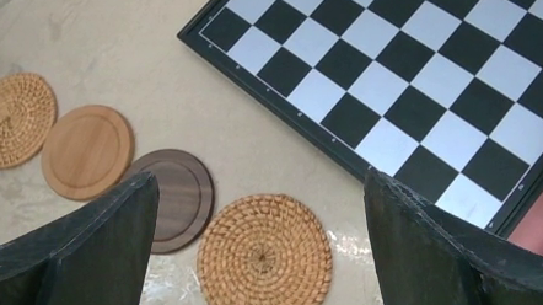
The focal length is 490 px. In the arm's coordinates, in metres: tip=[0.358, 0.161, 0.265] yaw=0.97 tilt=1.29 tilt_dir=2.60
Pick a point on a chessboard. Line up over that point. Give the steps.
Chessboard: at (439, 19)
Going straight down, the gripper lands at: (329, 272)
Error right in the picture ≈ 0.105 m
Error up in the picture ≈ 0.197 m
Picture right, in the arm's axes = (cos(yaw), sin(yaw)) = (cos(0.97), sin(0.97)) = (0.565, 0.825)
Picture up, in the arm's axes = (-sin(yaw), cos(yaw)) = (-0.825, 0.565)
Move = error right × picture right + error up × picture up = 0.105 × (0.565, 0.825) + 0.197 × (-0.825, 0.565) = (-0.103, 0.198) m
Target = tip + move = (0.358, 0.161) + (-0.103, 0.198) = (0.255, 0.359) m
Length of the move = √((-0.103)² + 0.198²) = 0.223 m
Already lined up (within 0.02 m)? 0.223 ≥ 0.02, so no
